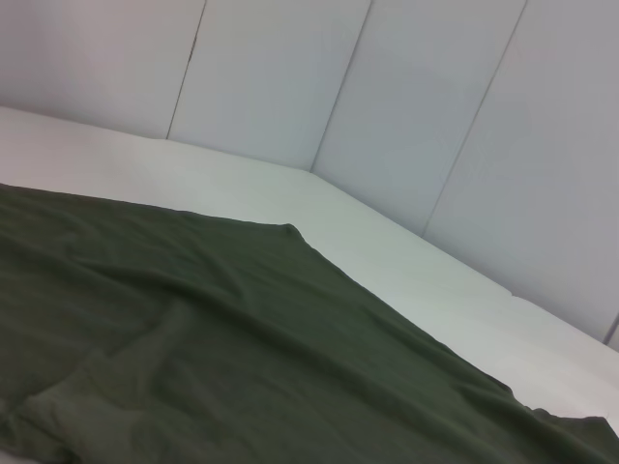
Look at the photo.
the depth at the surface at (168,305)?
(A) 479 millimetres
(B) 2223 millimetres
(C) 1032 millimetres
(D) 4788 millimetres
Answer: A
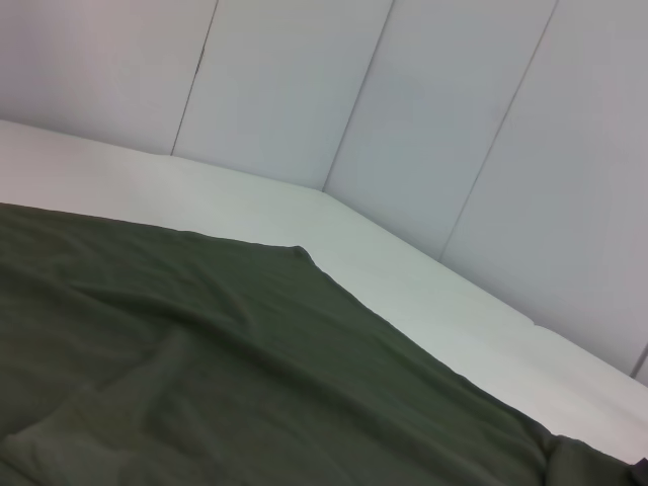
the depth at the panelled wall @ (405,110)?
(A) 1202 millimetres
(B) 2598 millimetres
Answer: A
